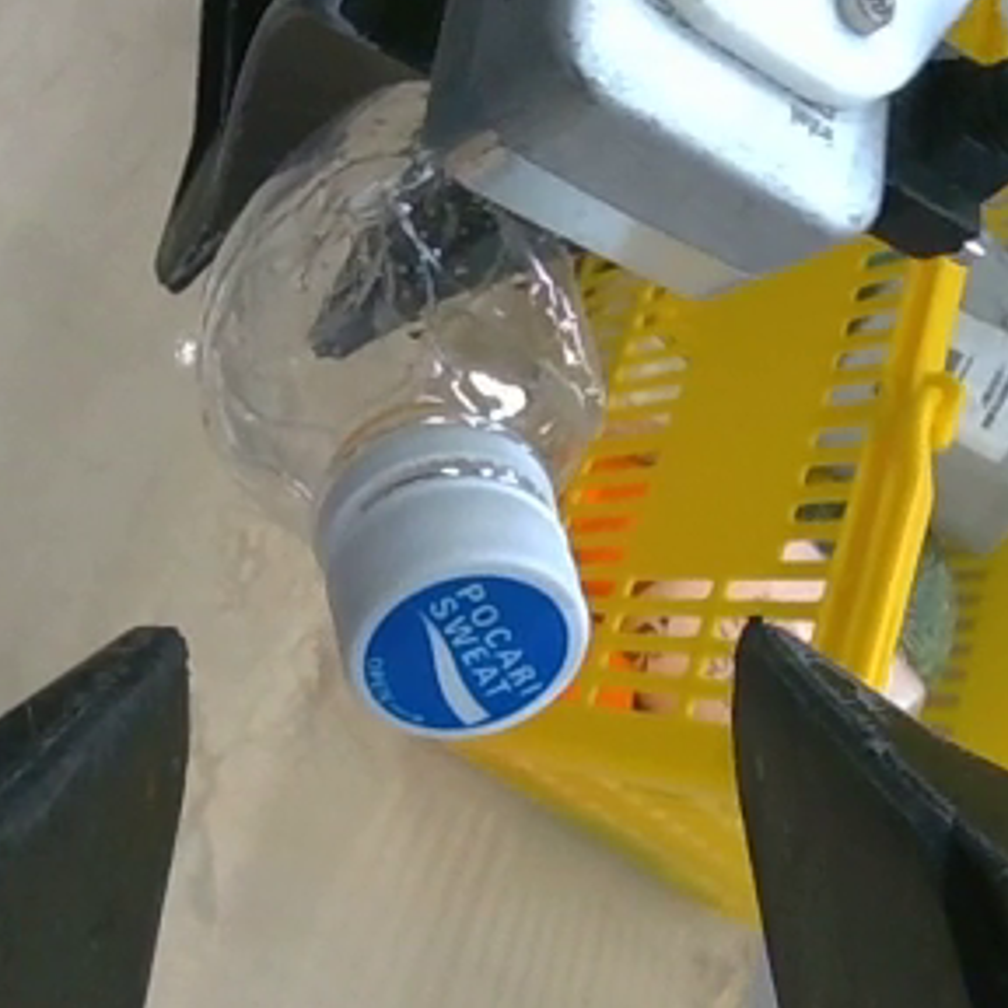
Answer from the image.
With the camera unmoved, the horizontal direction the basket located at column 740, row 495 must move in to be centred is left.
the cap located at column 460, row 610 is the destination; in depth from the camera, the basket located at column 740, row 495 goes closer
The horizontal direction the basket located at column 740, row 495 must move in the image to reach the cap located at column 460, row 610 is left.
